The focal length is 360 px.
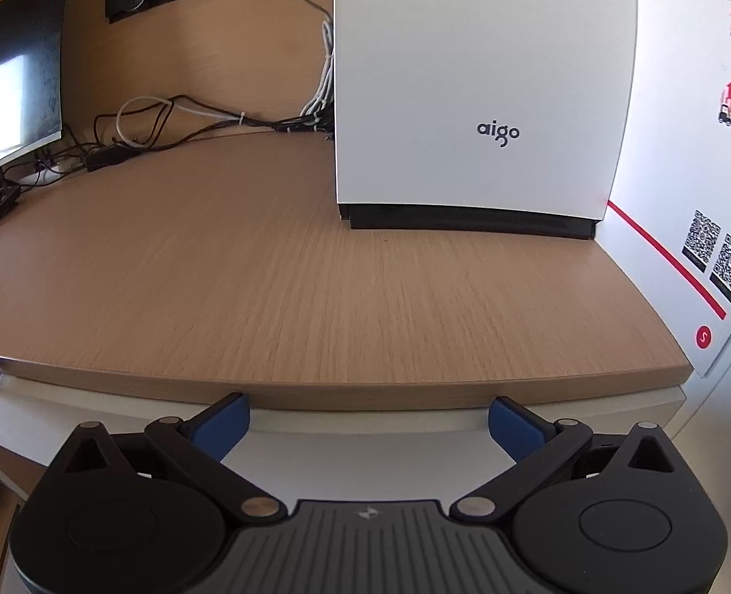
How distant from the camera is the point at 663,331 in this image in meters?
0.173

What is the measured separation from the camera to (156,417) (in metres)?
0.152

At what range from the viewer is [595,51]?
0.171 meters

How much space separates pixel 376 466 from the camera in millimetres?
142

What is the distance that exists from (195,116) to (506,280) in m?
0.622

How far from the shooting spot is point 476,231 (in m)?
0.257

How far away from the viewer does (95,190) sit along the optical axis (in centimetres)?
40.7

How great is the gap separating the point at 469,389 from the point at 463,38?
0.190 m

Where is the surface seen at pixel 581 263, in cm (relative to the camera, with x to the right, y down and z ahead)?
(14.8, -2.5, 22.9)

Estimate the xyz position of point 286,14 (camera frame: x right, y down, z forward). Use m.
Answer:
(-0.130, -0.460, 0.477)

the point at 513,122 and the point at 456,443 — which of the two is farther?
the point at 513,122

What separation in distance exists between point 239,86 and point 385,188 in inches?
19.29

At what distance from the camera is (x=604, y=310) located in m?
0.187

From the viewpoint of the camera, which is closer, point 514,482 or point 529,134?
point 514,482

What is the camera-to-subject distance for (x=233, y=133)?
597 millimetres

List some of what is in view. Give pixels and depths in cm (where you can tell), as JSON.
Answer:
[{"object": "monitor", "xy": [12, 80]}, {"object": "desk", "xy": [315, 286], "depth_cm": 20.3}, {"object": "white aigo computer case", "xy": [477, 95], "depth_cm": 19.7}, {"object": "white printed box", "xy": [698, 178]}, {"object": "white panel", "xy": [119, 411], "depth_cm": 15.2}]

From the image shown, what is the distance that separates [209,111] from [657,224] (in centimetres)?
66.9

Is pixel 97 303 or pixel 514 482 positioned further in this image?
pixel 97 303
